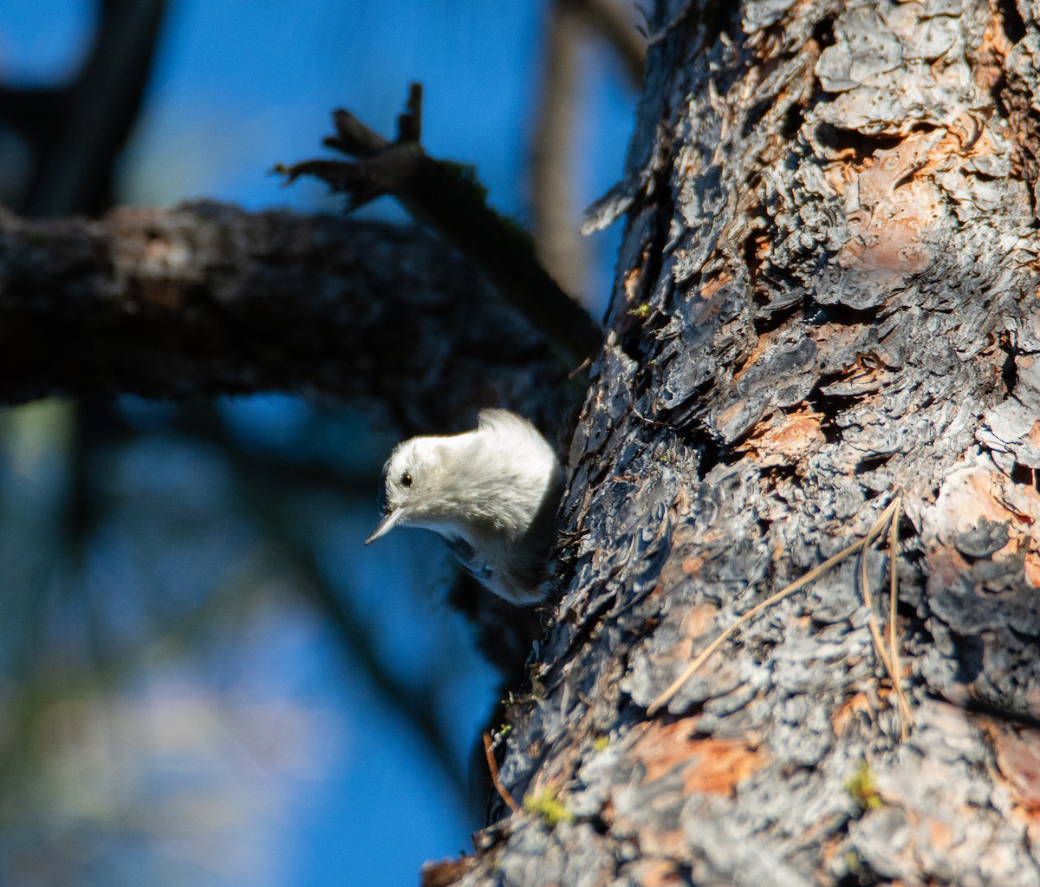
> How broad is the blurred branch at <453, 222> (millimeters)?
Roughly 28 mm
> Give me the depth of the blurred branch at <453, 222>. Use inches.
Roughly 25.3 in
